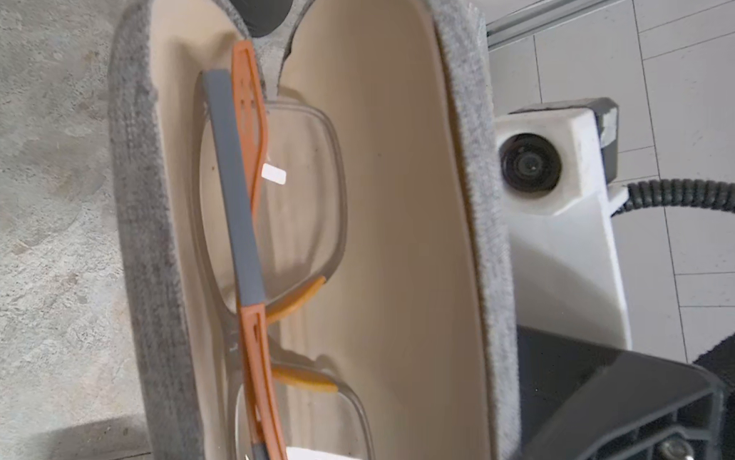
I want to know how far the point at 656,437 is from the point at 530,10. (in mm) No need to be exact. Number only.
779
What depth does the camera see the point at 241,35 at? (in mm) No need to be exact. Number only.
117
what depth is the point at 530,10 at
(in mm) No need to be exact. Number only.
817
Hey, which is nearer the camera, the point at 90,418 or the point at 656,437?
point at 656,437
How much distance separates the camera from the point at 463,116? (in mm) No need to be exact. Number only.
107
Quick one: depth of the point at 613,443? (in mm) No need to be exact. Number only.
143
